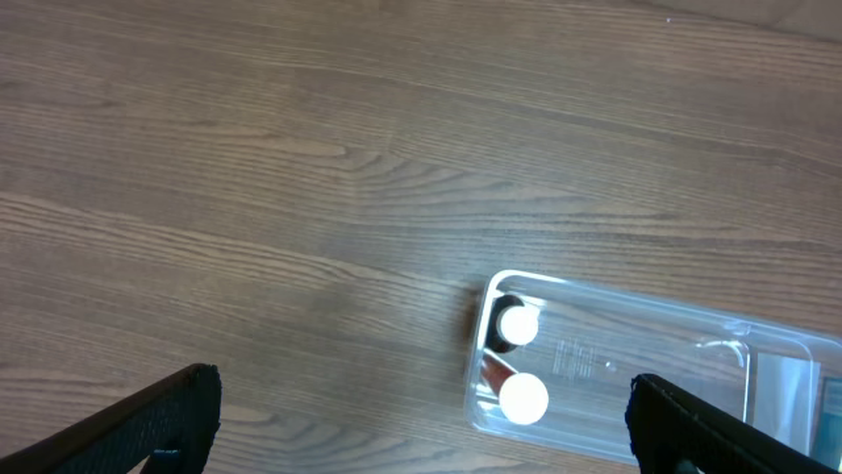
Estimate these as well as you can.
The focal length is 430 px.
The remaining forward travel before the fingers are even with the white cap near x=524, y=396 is 15 cm.
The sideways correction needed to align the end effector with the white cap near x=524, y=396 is 7 cm right.
